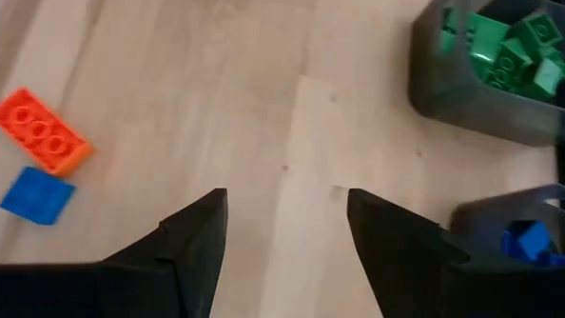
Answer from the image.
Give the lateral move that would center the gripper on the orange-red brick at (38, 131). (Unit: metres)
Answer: 0.176 left
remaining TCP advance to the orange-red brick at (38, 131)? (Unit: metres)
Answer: 0.118
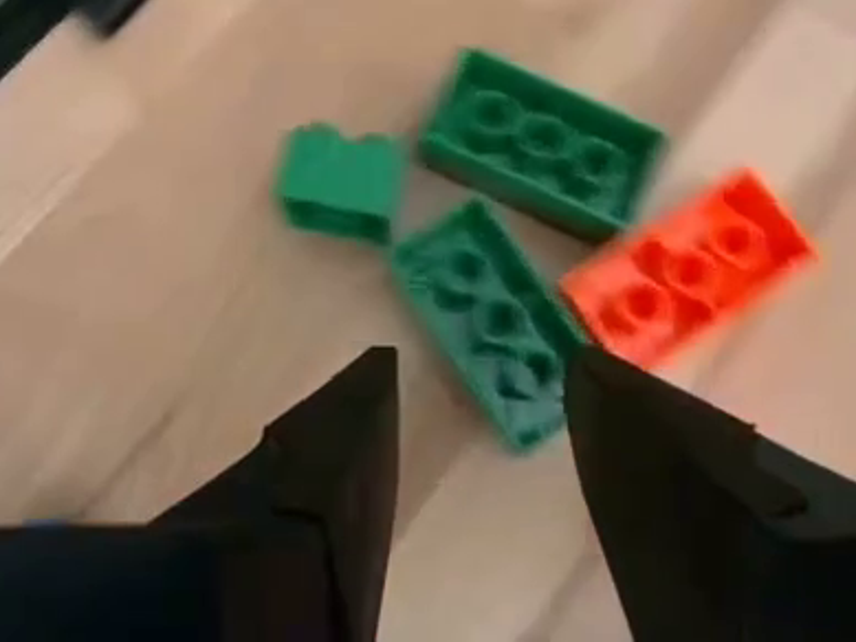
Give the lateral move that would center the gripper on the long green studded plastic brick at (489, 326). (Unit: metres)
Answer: 0.009 right
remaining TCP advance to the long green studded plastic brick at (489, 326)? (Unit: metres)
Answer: 0.078
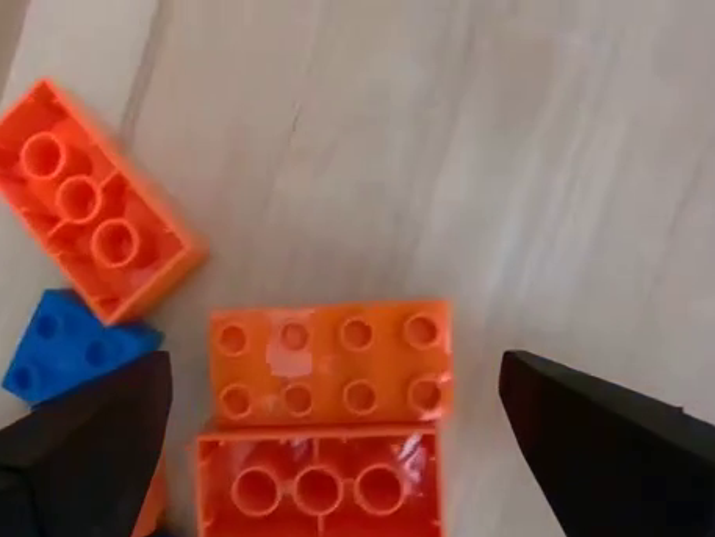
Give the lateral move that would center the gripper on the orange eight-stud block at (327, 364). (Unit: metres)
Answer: 0.003 left
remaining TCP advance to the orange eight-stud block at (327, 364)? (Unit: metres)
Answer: 0.018
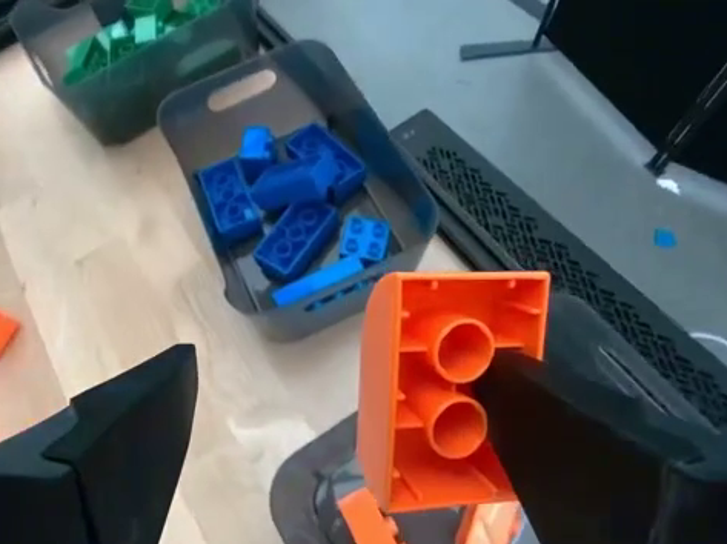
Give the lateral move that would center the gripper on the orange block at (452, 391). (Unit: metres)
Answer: 0.022 right
